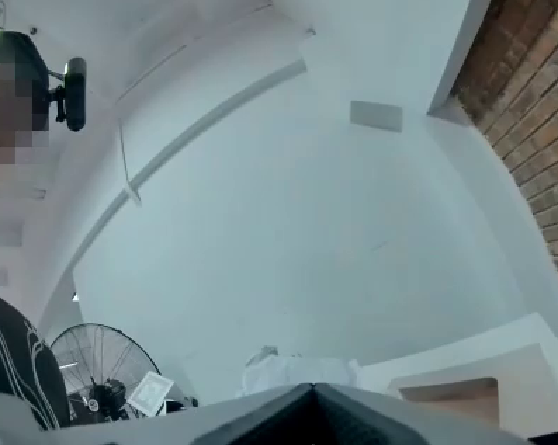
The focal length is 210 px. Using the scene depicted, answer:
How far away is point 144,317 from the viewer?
1.07 metres

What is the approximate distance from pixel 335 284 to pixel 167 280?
852 millimetres

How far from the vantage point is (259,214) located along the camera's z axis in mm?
964

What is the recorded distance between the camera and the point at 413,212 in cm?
75.0

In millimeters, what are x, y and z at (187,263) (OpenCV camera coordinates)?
(-458, 187, 1033)

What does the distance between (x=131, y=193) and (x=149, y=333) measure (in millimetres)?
830

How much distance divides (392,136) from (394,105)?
5.89 inches

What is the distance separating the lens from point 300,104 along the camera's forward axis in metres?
1.06

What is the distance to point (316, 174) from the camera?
926 mm

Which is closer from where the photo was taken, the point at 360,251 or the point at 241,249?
the point at 360,251

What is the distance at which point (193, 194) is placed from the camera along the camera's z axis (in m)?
1.12

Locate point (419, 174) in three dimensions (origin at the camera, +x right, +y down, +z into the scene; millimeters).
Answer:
(569, -225, 780)

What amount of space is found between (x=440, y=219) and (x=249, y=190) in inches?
32.86

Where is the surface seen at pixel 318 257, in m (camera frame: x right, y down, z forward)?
(0.155, 0.138, 0.830)

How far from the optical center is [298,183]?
94.2 cm

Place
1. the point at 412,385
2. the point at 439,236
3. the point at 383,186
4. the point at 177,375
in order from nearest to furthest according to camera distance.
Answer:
the point at 412,385 → the point at 439,236 → the point at 383,186 → the point at 177,375

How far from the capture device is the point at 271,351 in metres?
0.60

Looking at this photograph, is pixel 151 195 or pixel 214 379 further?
pixel 151 195

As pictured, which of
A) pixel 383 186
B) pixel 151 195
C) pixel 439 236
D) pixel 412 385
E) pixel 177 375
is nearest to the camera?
pixel 412 385

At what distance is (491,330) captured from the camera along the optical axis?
0.870 ft

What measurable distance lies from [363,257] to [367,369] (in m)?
0.43

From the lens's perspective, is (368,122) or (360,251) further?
(368,122)

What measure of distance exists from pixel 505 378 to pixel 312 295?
0.71 meters
